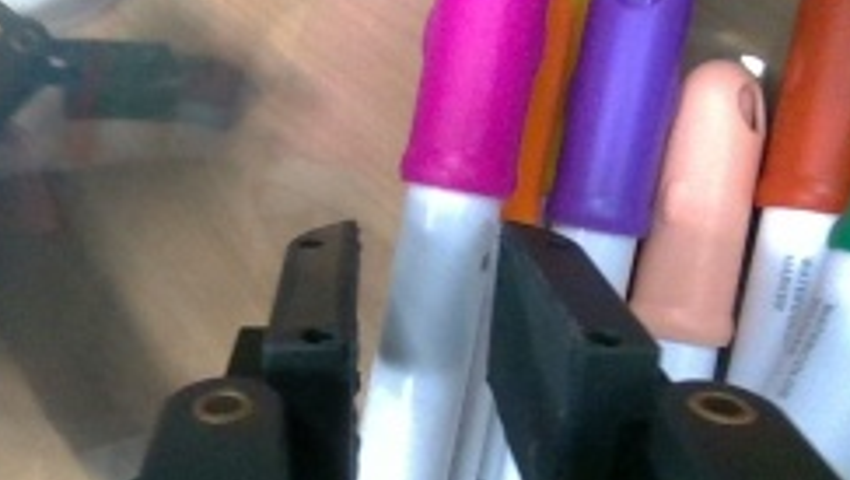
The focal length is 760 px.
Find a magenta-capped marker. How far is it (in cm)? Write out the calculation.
Pixel: (484, 26)
Edges: (432, 17), (542, 36)
Apparent span = √((542 − 432)² + (36 − 17)²) = 112 px
Actual span ≈ 1.7 cm
Distance = focal length × actual span ÷ apparent span = 760 × 1.7 ÷ 112 = 11.5 cm
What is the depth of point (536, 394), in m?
0.084
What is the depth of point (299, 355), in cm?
7.6
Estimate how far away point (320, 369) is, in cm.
7.6
